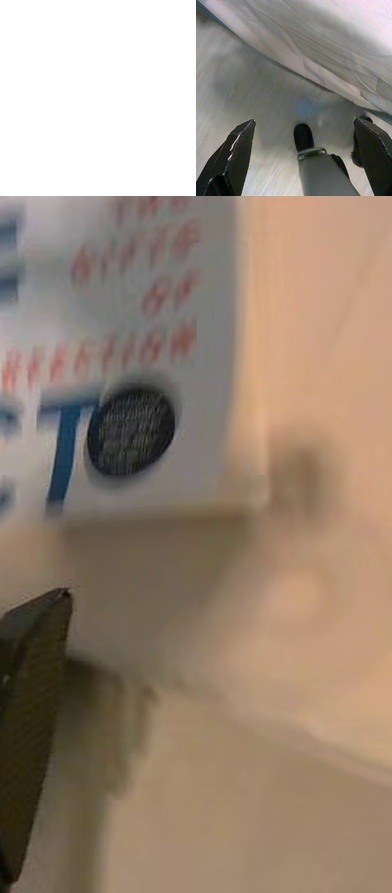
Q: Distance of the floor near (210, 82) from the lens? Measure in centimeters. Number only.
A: 63.4
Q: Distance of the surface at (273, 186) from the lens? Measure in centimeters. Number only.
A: 62.9
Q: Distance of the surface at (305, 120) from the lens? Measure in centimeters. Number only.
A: 63.6
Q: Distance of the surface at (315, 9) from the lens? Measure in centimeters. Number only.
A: 20.2
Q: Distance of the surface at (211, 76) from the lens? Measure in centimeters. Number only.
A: 63.5
